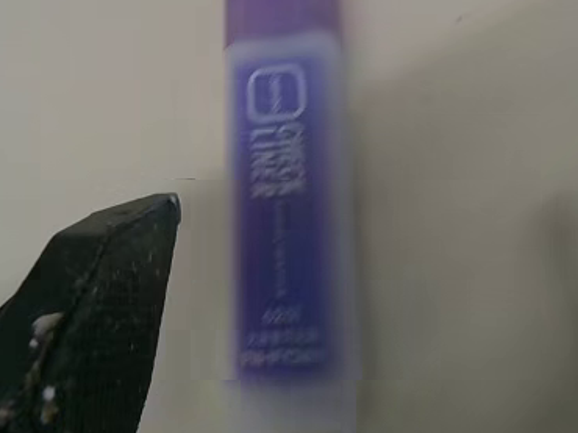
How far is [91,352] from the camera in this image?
71 millimetres

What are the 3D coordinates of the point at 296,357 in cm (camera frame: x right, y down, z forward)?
(0.1, 2.5, 11.6)

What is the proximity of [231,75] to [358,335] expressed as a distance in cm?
6.3

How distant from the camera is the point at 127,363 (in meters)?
0.081

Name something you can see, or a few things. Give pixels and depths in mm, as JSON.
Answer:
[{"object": "highlighter", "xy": [283, 171], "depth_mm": 129}]

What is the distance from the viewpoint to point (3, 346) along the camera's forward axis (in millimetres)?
65

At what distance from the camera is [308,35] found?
0.140 metres

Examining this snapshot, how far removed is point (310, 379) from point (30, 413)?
6.2 centimetres

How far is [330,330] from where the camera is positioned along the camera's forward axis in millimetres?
116

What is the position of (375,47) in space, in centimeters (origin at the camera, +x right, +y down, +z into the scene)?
(2.1, -4.1, 14.6)

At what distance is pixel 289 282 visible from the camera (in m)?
0.120

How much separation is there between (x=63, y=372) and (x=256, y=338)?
55 mm

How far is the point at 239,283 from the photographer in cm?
12.3

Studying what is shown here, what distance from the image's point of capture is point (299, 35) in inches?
5.52

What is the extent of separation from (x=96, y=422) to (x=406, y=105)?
0.096m
